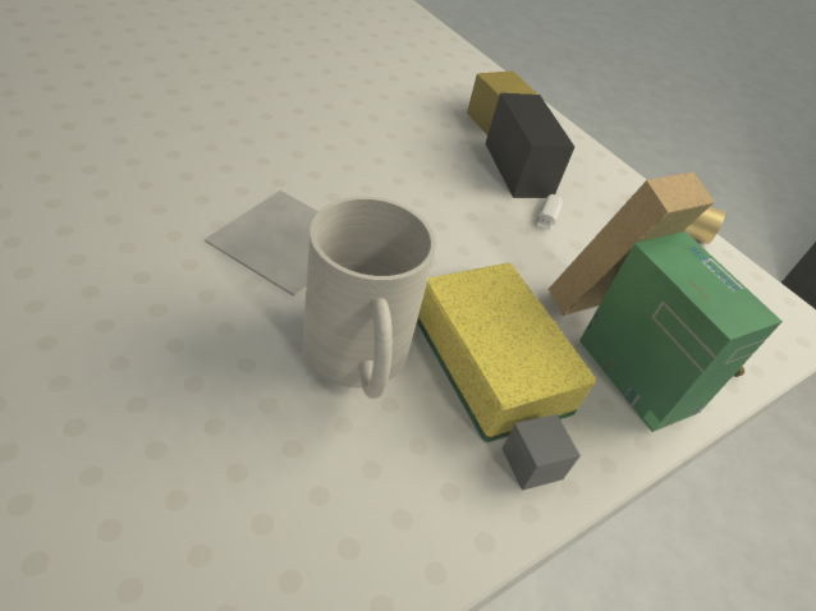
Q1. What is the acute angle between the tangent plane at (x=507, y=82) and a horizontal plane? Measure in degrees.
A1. 0

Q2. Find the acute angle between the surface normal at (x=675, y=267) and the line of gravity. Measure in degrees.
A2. 0

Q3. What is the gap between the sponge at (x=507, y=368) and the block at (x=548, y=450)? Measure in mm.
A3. 6

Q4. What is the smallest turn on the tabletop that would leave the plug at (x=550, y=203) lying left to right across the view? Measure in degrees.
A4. 68

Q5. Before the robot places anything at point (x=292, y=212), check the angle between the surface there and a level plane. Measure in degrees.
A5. 0

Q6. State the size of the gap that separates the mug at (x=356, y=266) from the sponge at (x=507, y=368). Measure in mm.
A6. 13

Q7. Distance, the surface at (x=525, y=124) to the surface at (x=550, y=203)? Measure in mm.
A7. 77

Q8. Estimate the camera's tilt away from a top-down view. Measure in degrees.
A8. 44

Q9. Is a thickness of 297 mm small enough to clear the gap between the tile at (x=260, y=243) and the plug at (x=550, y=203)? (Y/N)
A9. N

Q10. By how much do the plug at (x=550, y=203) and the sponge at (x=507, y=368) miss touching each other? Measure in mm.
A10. 107

